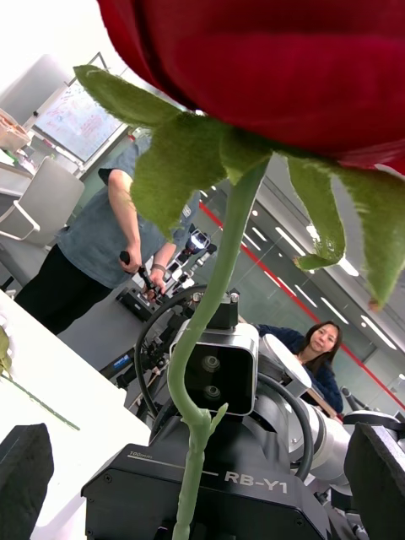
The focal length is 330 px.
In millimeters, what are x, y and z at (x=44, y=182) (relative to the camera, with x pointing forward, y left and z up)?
(1924, 915, 512)

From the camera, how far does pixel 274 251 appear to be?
5.646m

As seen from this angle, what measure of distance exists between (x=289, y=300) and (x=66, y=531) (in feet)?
17.450

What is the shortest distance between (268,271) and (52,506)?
5.358 metres

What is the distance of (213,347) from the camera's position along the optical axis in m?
0.180

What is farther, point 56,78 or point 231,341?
point 56,78

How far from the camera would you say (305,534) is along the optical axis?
0.452 ft

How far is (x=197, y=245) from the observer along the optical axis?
186.41 inches

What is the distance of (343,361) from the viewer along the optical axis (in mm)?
5075

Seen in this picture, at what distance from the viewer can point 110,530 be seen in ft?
0.522

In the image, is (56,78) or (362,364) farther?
(362,364)

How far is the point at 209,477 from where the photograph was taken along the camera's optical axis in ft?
0.491

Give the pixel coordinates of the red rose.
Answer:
(279,68)

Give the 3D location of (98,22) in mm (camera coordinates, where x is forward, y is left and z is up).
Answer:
(3169, 992, 2404)

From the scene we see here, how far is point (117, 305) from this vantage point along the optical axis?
169.55 inches

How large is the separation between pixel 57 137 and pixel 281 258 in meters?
3.749

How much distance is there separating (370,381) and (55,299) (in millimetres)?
4976
